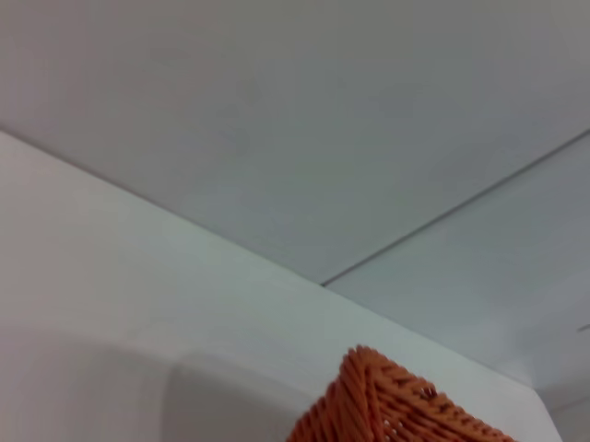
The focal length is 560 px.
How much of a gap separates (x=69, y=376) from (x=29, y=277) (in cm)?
4.6

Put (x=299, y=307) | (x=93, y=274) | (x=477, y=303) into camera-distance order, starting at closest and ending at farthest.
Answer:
1. (x=93, y=274)
2. (x=299, y=307)
3. (x=477, y=303)

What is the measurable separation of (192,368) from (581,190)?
0.30 meters

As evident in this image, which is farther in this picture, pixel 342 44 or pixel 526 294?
pixel 526 294

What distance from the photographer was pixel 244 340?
33.7cm

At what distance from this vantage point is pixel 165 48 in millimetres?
258

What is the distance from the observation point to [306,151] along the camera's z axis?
326 mm

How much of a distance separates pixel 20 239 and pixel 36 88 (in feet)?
0.24

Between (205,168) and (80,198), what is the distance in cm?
6.9

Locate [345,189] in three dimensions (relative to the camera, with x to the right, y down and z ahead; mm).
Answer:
(36, -22, 362)

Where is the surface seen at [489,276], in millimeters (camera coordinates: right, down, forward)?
(178, 48, 503)

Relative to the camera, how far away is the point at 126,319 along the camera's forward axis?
0.27 meters

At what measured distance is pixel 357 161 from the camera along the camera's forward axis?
1.121 feet

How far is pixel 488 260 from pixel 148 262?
299mm

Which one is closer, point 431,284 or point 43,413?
point 43,413

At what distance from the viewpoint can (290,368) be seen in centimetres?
36.0

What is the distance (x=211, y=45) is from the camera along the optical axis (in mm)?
260

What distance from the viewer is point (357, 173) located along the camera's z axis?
351 millimetres

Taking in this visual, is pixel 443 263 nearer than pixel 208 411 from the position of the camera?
No

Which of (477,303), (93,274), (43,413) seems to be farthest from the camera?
(477,303)

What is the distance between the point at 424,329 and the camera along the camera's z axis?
0.58 metres

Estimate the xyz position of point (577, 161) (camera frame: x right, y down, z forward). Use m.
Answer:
(0.194, -0.042, 0.382)

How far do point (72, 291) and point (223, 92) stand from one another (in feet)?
0.39
